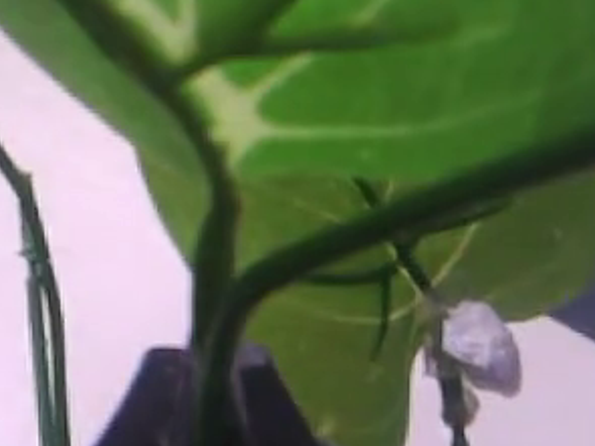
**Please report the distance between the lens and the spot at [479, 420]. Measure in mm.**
440

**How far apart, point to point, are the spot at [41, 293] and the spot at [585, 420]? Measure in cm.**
25.8

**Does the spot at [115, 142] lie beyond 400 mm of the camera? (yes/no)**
yes

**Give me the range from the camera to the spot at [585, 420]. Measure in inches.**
17.4

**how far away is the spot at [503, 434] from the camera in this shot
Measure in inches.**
17.1

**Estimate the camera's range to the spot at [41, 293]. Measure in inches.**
19.4

